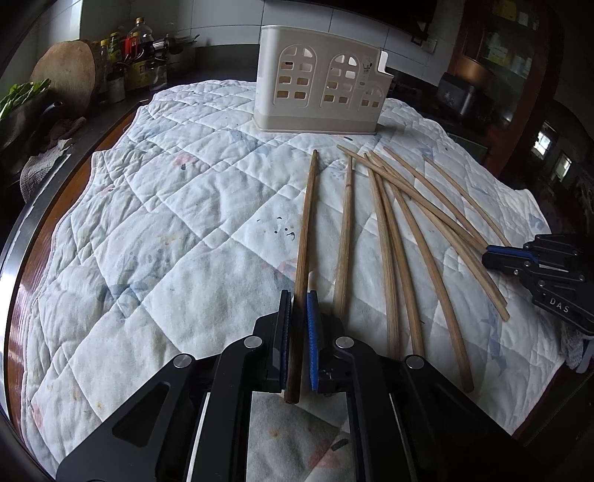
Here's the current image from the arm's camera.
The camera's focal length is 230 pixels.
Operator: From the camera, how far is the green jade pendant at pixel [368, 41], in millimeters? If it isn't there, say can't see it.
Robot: can't see it
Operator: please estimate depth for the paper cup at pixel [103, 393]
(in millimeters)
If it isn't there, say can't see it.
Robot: can't see it
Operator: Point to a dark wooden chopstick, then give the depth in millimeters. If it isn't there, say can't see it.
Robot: [307, 222], 167 mm
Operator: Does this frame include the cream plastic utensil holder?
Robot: yes
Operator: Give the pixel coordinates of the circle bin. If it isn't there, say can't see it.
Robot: can't see it
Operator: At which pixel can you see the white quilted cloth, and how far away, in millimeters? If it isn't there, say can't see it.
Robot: [167, 241], 142 mm
